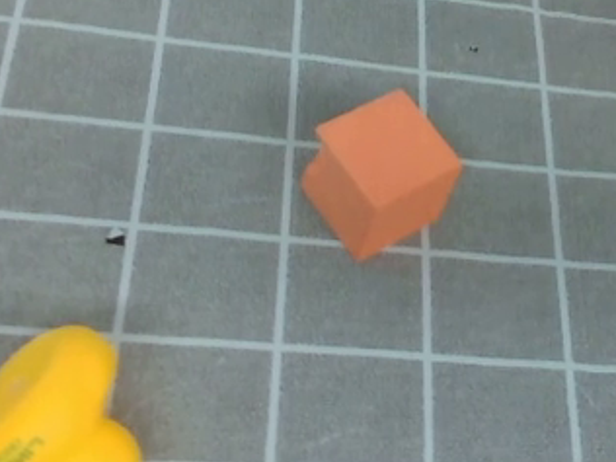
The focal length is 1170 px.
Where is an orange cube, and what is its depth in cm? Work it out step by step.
Pixel: (379, 180)
Opposite edges: (322, 213), (435, 129)
Span in the image = √((435 - 322)² + (213 - 129)²) = 141 px
Real span ≈ 4.9 cm
Depth = focal length × real span / span in the image = 1170 × 4.9 / 141 = 40.7 cm
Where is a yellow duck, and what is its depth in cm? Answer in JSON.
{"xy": [38, 433], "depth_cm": 30.4}
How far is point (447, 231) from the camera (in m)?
0.419
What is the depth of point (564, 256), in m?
0.425
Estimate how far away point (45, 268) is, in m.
0.374
